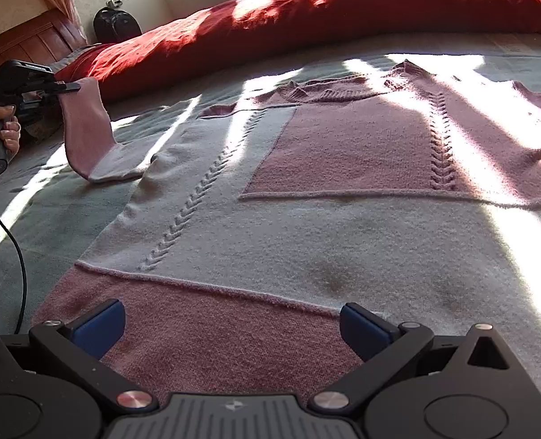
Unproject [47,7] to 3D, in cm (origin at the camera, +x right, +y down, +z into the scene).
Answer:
(-116.8, -118.6, 123.3)

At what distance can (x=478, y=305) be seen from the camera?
16.3 cm

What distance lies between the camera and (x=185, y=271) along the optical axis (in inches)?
9.90

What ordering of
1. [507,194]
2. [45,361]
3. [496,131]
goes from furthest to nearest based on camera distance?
[496,131], [507,194], [45,361]

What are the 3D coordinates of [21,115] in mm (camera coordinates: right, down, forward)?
(-349, -153, 361)

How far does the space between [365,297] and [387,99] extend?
0.886 feet

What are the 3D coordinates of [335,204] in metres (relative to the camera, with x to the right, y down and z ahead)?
(0.051, -0.012, 0.255)

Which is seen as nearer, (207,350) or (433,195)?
(207,350)

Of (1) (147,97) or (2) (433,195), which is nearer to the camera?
(2) (433,195)

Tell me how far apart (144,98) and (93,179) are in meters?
0.47

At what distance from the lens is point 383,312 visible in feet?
0.59

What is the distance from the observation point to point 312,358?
17.3 centimetres

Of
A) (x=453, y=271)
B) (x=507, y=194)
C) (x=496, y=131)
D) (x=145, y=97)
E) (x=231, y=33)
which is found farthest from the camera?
(x=145, y=97)

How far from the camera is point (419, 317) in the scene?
0.560 ft

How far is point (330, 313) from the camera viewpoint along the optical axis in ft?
0.62

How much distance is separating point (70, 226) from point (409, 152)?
412 millimetres

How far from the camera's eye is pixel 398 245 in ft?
0.69

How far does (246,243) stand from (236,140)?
184 millimetres

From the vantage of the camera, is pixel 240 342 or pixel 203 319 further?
pixel 203 319

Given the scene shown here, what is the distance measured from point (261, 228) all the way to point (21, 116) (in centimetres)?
39.2

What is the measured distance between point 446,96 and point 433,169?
15.7 centimetres

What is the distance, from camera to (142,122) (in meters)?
0.66

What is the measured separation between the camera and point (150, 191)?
365 mm
